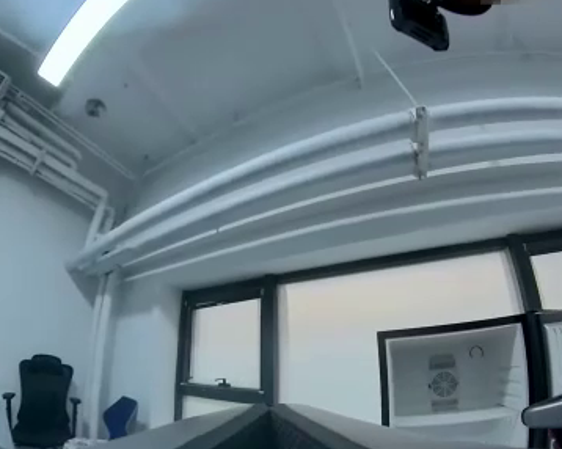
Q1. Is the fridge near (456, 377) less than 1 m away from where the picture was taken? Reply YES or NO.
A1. YES

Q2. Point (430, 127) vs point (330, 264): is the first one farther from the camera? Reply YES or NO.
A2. NO

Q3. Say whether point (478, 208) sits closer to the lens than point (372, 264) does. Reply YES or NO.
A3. YES

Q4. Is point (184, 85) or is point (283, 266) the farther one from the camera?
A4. Point (184, 85) is more distant.

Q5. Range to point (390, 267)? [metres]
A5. Point (390, 267) sits about 1.47 m away.

